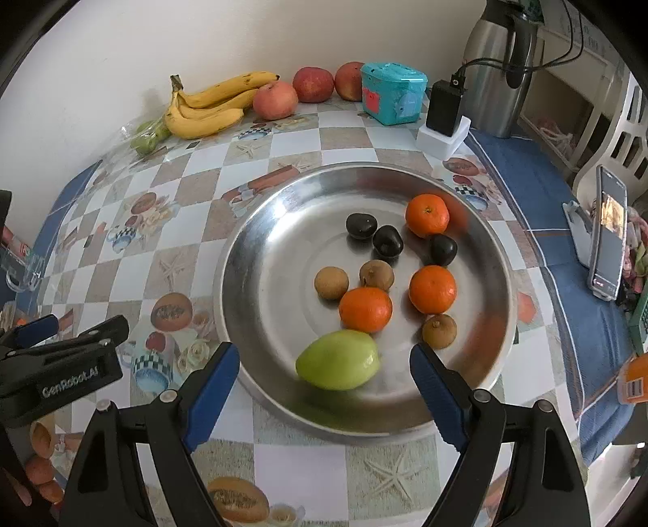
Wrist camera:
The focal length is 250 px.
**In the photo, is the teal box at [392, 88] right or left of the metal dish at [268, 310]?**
right

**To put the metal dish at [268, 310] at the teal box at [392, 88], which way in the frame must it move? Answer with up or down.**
up

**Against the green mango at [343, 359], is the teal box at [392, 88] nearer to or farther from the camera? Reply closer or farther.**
farther

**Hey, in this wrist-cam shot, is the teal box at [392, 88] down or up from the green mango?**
up

